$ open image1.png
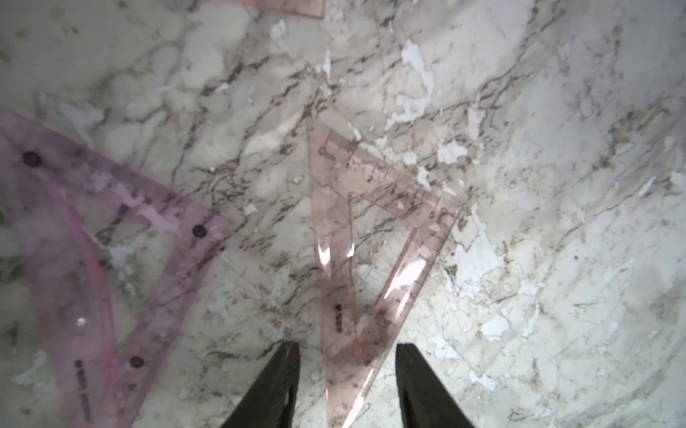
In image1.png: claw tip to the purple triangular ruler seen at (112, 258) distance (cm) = 8.9
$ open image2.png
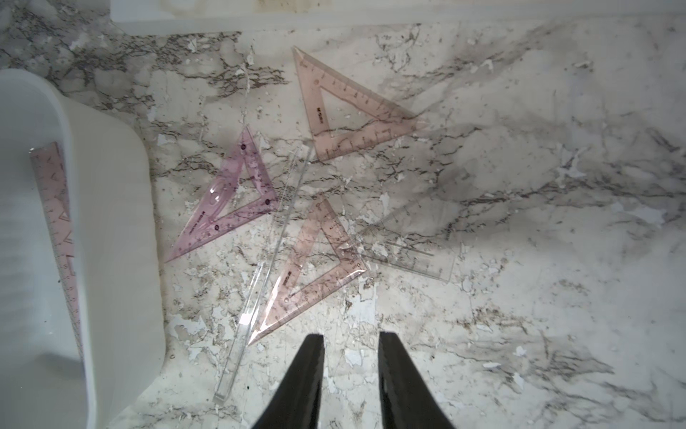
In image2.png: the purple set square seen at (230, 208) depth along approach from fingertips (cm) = 11.9
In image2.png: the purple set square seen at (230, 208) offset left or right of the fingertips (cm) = 9.7 left
